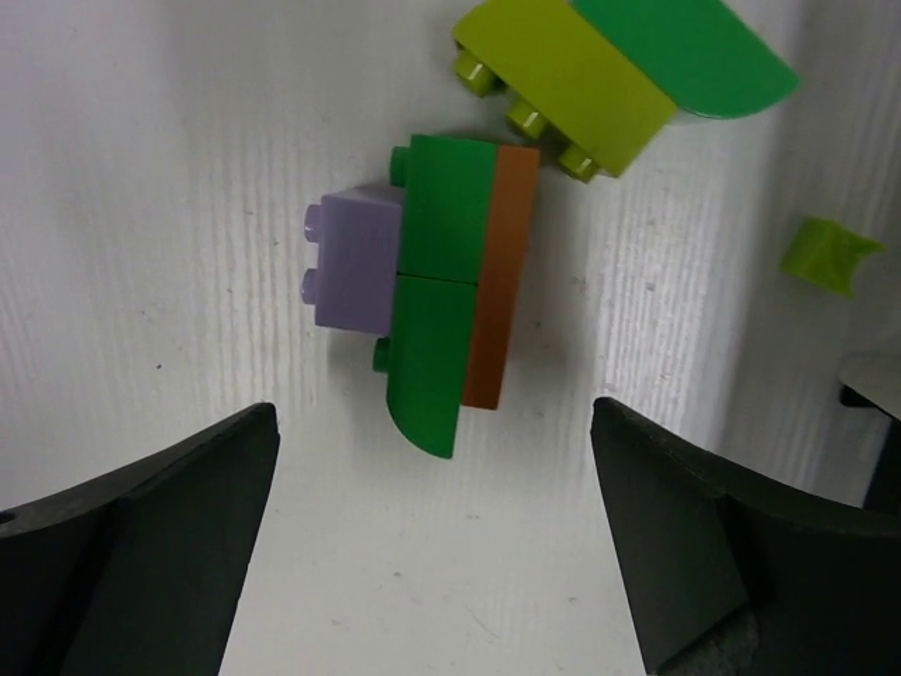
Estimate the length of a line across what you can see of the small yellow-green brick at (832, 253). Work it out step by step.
Physical span ≈ 1.6 cm
Endpoints: (818, 285), (845, 227)
Span in pixels = √((845 - 818)² + (285 - 227)²) = 64 px
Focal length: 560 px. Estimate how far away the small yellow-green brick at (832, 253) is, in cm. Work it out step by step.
Depth = focal length · physical span / span in pixels = 560 · 1.6 / 64 = 14.0 cm
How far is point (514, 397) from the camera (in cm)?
17.5
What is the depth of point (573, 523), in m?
0.189
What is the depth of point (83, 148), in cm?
15.6
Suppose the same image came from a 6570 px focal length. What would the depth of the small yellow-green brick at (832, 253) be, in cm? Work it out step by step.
Depth = focal length · physical span / span in pixels = 6570 · 1.6 / 64 = 164.2 cm
